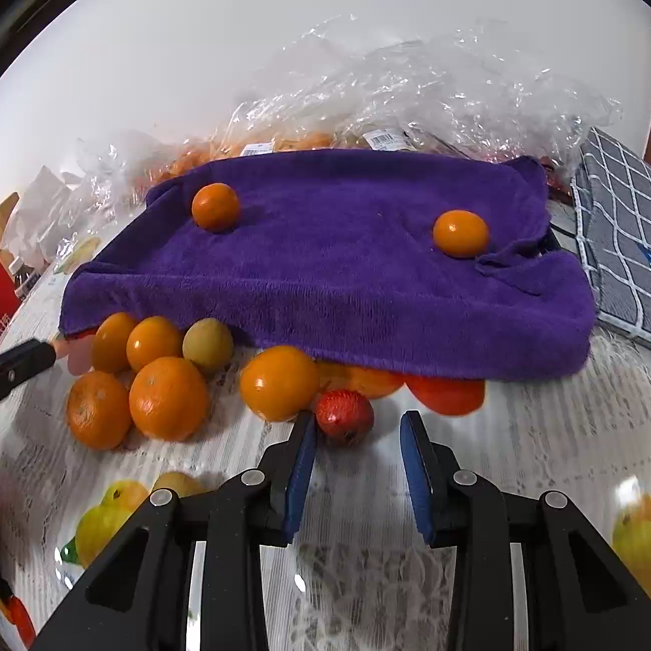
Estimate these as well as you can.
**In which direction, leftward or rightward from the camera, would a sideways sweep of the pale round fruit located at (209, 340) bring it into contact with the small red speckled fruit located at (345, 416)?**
rightward

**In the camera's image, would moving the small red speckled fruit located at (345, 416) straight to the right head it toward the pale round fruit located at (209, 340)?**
no

